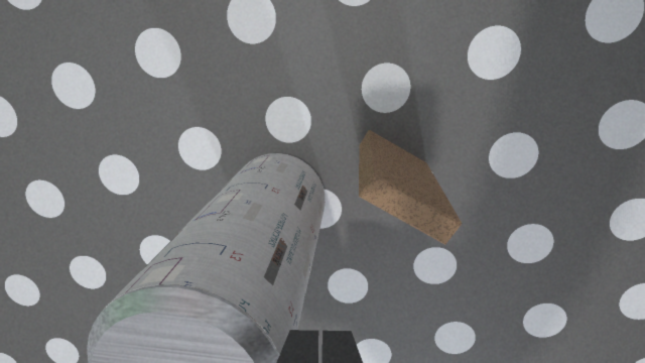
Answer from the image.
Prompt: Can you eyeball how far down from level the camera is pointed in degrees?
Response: about 70 deg

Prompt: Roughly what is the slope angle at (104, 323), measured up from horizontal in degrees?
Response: about 45 deg

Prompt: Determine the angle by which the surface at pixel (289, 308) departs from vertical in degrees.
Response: about 0 deg

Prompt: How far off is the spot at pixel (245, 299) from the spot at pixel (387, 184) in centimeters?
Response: about 6 cm

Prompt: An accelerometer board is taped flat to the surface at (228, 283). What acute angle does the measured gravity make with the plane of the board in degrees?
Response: about 0 deg

